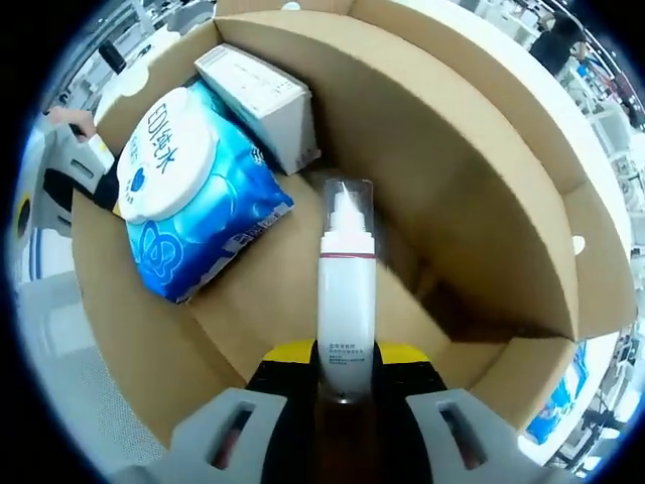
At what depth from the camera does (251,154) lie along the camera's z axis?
0.089 m

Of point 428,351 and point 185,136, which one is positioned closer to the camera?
point 185,136

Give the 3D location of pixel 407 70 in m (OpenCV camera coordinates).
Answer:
(0.023, -0.059, 0.050)

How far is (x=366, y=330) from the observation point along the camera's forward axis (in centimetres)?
9.8

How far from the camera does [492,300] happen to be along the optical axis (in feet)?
0.267

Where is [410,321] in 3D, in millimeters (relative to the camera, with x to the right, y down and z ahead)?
(45, 47, 122)

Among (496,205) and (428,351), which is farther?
(428,351)

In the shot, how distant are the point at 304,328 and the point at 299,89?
0.416 ft

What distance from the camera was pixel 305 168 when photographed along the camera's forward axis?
13.4cm

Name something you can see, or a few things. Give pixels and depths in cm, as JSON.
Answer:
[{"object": "white bottle", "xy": [346, 292], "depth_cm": 10.0}]

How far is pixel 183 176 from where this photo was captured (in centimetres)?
7.0

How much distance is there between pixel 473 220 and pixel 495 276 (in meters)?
0.029

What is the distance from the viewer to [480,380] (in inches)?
2.67

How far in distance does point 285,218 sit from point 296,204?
0.037 feet

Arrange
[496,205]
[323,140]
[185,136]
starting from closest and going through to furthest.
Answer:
[496,205]
[185,136]
[323,140]

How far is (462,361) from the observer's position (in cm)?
9.3

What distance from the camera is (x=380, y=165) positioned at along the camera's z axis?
0.292 ft

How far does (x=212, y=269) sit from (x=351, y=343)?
0.085 meters
